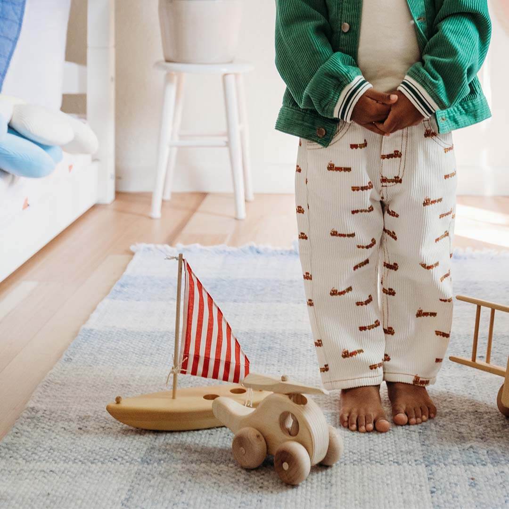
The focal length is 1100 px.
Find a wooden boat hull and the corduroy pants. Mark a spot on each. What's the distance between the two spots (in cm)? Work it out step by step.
Wooden boat hull: at (177, 408), depth ≈ 175.0 cm
Corduroy pants: at (376, 251), depth ≈ 181.8 cm
Offset across the image ≈ 40.9 cm
Depth offset = 181.8 - 175.0 = 6.8 cm
Total distance = sqrt(offset across the image^2 + depth offset^2) = sqrt(40.9^2 + 6.8^2) = 41.5 cm
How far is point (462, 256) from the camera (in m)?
2.66
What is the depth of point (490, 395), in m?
1.89
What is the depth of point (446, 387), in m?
1.92
